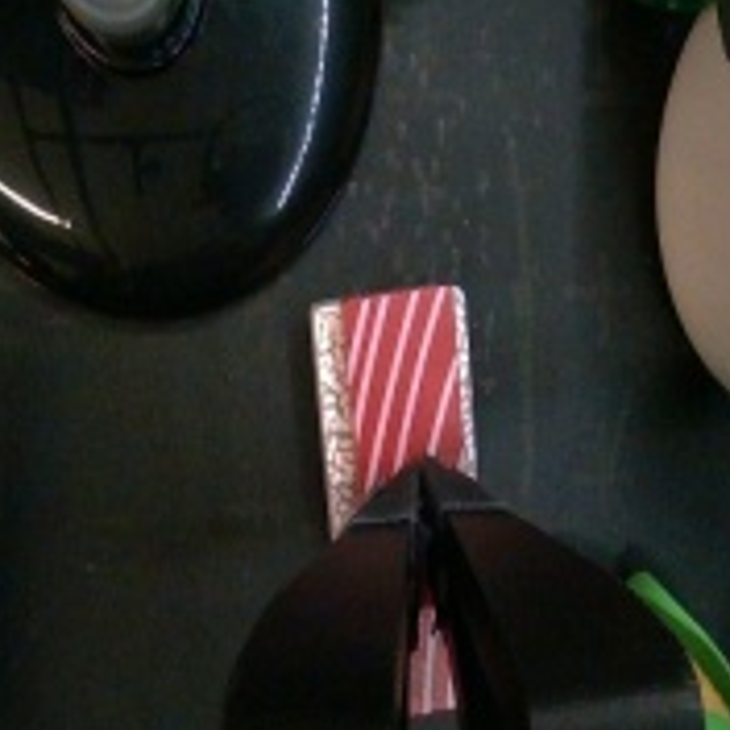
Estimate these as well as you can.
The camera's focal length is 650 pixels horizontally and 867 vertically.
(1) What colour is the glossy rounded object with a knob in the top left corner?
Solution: The glossy rounded object is black.
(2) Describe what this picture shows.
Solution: A black gripper is positioned over a red block-like item with pale diagonal stripes on a dark surface, with a glossy black rounded object, part of a beige round object and some green pieces around it.
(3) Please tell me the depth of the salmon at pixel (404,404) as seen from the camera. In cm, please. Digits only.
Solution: 14.7
